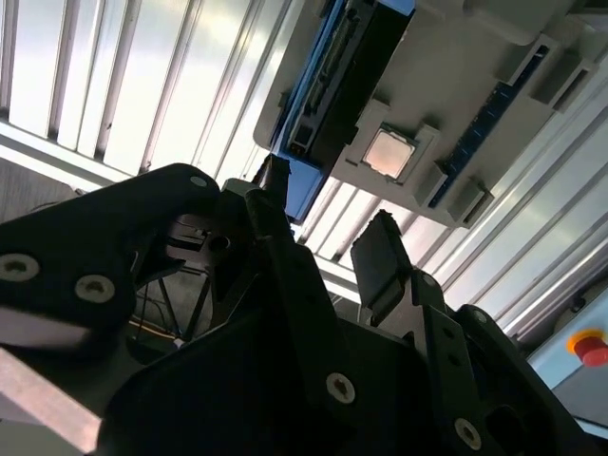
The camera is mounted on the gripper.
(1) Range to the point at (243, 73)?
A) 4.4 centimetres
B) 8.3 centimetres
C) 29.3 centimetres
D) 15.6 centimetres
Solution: C
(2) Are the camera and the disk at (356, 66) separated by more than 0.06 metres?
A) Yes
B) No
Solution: A
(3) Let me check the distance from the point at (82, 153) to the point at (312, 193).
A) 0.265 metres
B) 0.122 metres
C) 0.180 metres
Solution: A
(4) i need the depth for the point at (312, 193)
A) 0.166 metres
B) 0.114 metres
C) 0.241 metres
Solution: A
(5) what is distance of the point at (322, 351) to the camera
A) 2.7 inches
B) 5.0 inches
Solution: A
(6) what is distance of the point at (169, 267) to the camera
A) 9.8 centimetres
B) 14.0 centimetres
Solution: A
